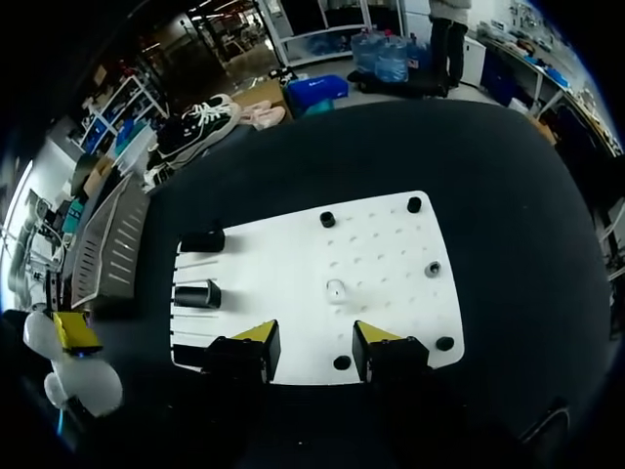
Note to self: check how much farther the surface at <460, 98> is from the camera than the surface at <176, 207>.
38.0 in
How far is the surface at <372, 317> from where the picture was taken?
5.8 in
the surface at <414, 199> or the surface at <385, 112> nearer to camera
the surface at <414, 199>
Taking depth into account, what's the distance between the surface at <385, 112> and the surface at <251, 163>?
8.2 in
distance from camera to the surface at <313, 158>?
9.2 in
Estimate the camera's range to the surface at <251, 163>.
10.3 in
